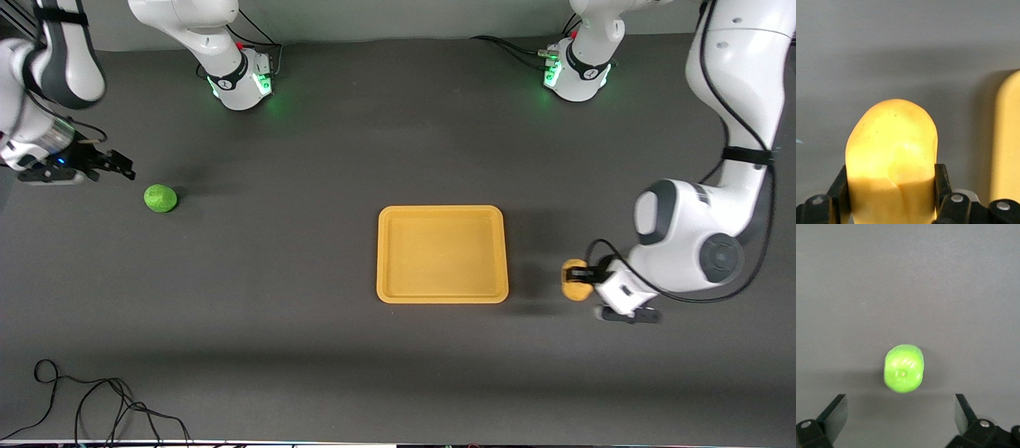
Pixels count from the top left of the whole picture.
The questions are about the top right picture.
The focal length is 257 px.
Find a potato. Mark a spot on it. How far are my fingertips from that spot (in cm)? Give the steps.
Where the fingertips would meet: at (894, 188), depth ≈ 16.4 cm
Potato: at (890, 149), depth ≈ 13.0 cm
Ahead = object depth − fingertip depth = 13.0 − 16.4 = -3.4 cm
Right of the fingertips ≈ 0.0 cm
Down from the fingertips ≈ -3.3 cm
Straight-line distance = √(ahead² + right² + down²) = √((-3.4)² + 0.0² + (-3.3)²) = 4.7 cm
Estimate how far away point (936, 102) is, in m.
0.30
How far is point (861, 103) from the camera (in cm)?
28.1
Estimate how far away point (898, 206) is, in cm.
12.8
